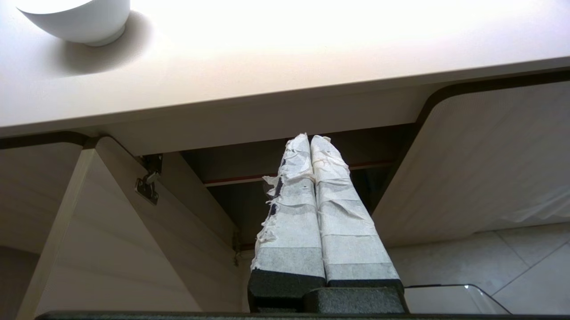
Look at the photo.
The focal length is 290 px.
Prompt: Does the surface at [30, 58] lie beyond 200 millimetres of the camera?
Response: Yes.

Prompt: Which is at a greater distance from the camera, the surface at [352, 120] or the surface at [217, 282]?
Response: The surface at [217, 282].

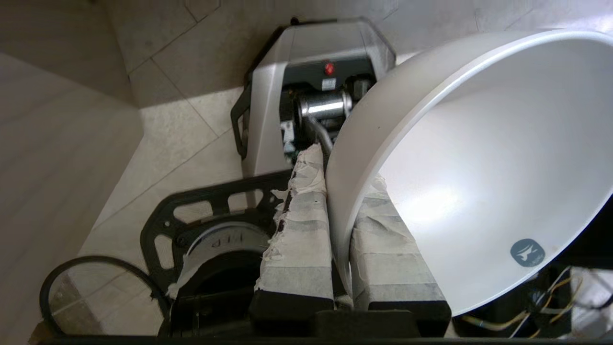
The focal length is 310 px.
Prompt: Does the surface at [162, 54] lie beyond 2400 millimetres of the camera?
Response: No.

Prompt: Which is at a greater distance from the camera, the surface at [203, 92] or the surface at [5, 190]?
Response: The surface at [203, 92].

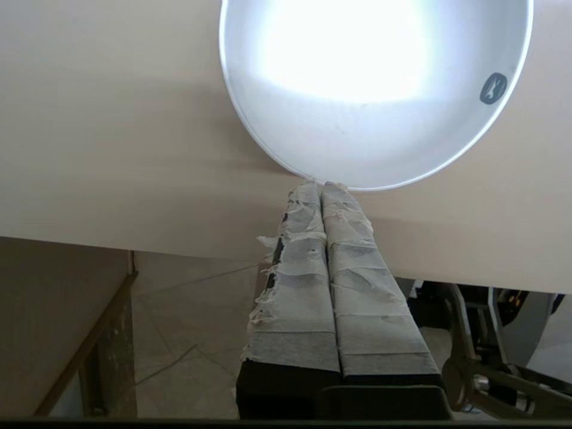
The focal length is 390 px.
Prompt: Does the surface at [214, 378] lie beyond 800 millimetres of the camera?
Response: Yes.

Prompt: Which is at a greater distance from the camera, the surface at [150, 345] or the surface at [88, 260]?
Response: The surface at [150, 345].

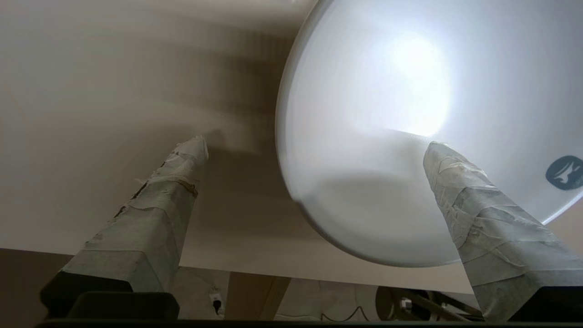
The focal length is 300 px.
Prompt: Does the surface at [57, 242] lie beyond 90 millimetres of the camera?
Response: Yes.

